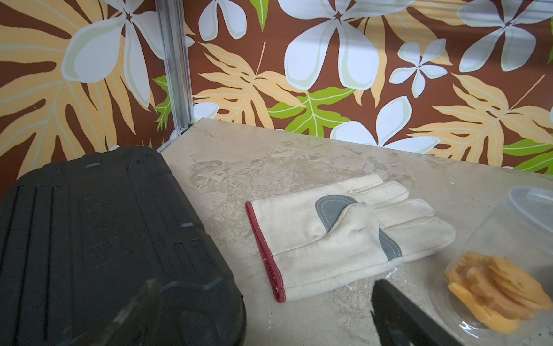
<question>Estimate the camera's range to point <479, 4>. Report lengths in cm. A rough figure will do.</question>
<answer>36 cm</answer>
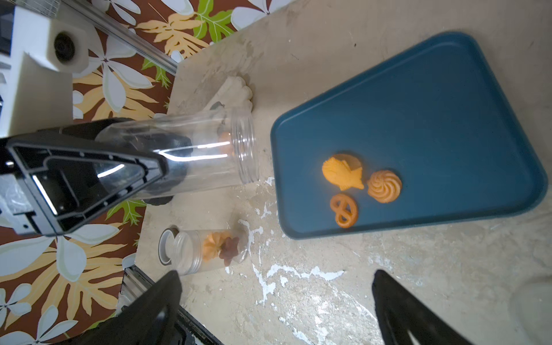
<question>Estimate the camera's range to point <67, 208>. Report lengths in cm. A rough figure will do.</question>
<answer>14 cm</answer>
